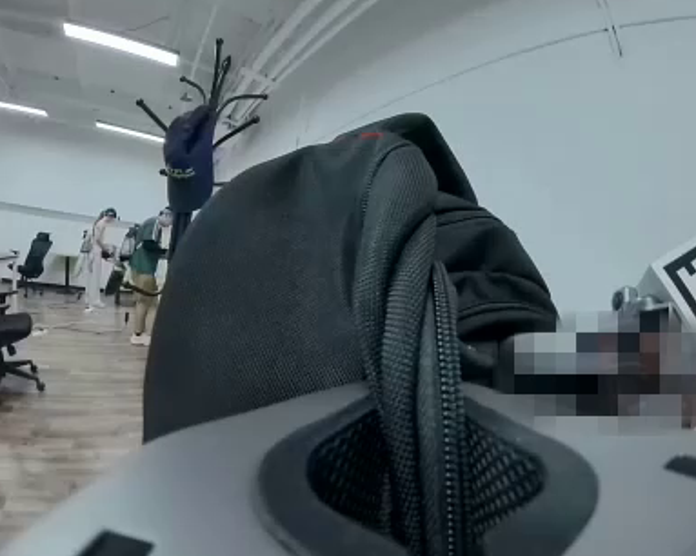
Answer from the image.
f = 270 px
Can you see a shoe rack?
no
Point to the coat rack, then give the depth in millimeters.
<195, 129>, 604 millimetres
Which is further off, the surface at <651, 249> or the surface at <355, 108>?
the surface at <355, 108>
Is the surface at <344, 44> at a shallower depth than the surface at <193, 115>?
no
